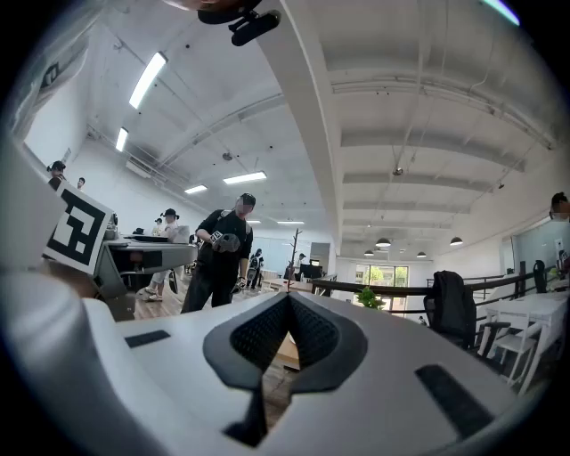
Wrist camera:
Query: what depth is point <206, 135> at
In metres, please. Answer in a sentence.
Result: Point <206, 135> has a depth from the camera of 2.470 m.
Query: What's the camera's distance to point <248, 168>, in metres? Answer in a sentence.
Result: In this image, the depth of point <248, 168> is roughly 3.935 m.
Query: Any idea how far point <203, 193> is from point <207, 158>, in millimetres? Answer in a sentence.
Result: distance from point <203, 193> to point <207, 158> is roughly 2823 mm
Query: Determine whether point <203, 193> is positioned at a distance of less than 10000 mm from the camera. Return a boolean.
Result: True
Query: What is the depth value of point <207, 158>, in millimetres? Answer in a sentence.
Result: Relative to the camera, point <207, 158> sits at a depth of 3557 mm.
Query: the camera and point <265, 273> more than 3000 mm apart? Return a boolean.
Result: True
